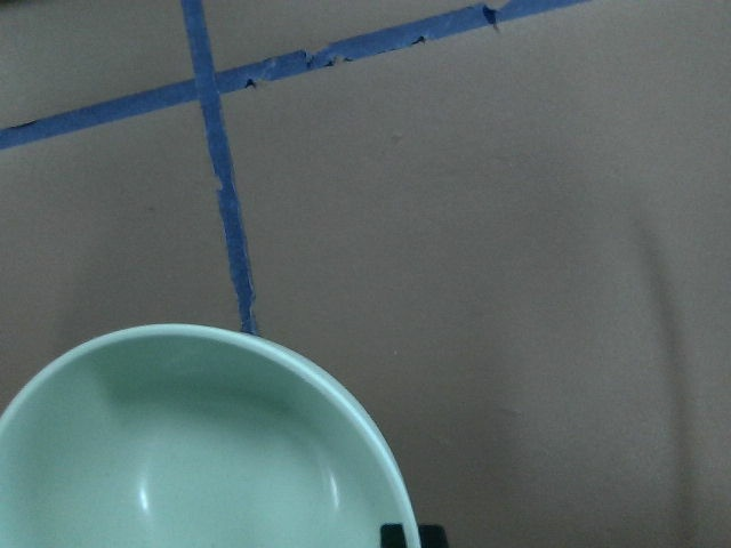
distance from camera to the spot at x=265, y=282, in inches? approximately 9.4 in
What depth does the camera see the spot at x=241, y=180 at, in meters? approximately 0.240 m
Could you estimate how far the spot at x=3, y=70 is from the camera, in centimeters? approximately 26.0 cm
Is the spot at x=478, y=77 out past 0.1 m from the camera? yes
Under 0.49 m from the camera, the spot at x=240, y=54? yes
